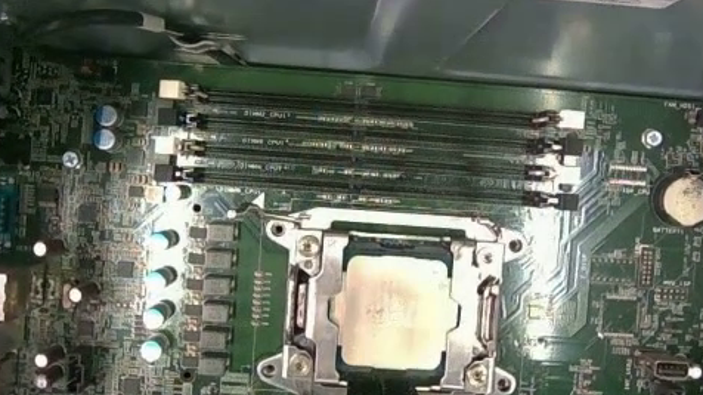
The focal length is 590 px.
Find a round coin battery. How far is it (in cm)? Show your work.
Pixel: (684, 198)
Edge pixels: (683, 173), (683, 225)
Size in pixels = 225 - 173 = 52 px
True size ≈ 2.1 cm
Depth = focal length · true size / size in pixels = 590 · 2.1 / 52 = 23.8 cm
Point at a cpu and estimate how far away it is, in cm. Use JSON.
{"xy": [386, 315], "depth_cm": 22.6}
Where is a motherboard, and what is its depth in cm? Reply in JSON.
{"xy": [615, 265], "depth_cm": 23.6}
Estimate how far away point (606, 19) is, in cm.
14.3
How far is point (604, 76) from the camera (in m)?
0.207
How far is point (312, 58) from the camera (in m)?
0.213
